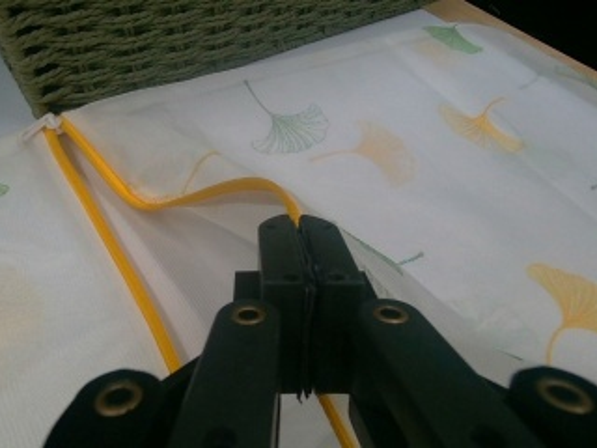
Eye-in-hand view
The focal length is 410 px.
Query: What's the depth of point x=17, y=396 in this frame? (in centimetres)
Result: 13.5 cm
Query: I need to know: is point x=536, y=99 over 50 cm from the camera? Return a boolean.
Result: false
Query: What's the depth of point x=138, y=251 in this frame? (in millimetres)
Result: 179 mm
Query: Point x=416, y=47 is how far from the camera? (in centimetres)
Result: 32.4 cm
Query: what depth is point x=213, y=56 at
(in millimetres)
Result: 261 mm
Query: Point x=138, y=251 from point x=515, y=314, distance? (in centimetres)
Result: 17.4 cm
